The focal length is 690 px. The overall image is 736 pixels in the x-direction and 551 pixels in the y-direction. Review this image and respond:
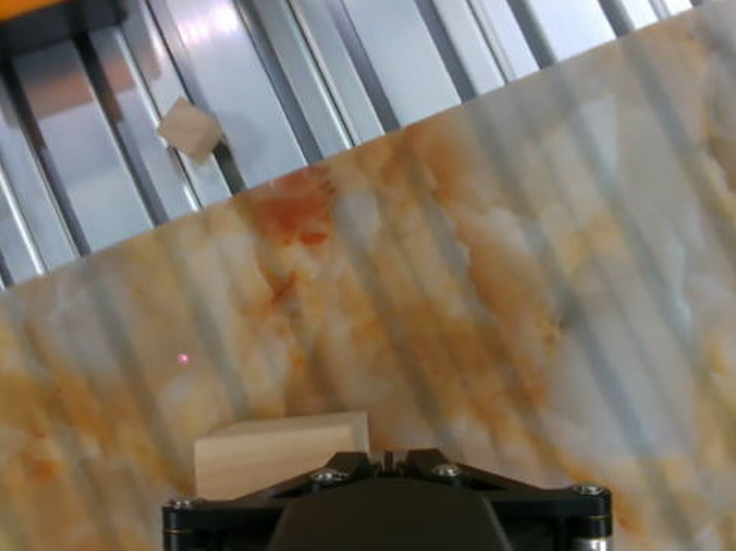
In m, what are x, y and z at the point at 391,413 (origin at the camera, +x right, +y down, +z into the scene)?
(0.011, 0.064, 0.322)

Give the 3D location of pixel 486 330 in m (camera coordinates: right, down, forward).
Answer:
(0.056, 0.026, 0.323)

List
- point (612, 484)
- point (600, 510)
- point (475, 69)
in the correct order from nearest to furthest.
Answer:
point (600, 510)
point (612, 484)
point (475, 69)

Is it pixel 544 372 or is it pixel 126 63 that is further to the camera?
pixel 126 63

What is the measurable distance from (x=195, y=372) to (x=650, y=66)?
26.0cm

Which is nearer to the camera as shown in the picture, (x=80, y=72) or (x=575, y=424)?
(x=575, y=424)

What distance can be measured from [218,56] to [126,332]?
0.461ft

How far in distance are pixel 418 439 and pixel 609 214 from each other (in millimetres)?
139

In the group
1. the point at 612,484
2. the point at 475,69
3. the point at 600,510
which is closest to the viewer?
the point at 600,510

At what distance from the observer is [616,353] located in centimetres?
31.9

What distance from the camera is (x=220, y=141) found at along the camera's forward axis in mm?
339

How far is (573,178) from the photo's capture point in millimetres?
327

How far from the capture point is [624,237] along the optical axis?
12.72 inches

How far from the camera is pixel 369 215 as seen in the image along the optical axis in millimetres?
331

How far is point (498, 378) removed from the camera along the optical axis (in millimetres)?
321

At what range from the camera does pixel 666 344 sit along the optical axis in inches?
12.51

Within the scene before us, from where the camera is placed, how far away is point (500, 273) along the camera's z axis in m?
0.325

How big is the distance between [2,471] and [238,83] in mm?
215

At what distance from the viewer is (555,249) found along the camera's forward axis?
32.5 cm

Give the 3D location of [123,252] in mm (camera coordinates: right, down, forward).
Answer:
(-116, -11, 337)

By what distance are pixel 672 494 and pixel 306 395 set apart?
17.3cm

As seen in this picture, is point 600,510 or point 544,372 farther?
point 544,372

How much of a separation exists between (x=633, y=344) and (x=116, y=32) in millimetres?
291
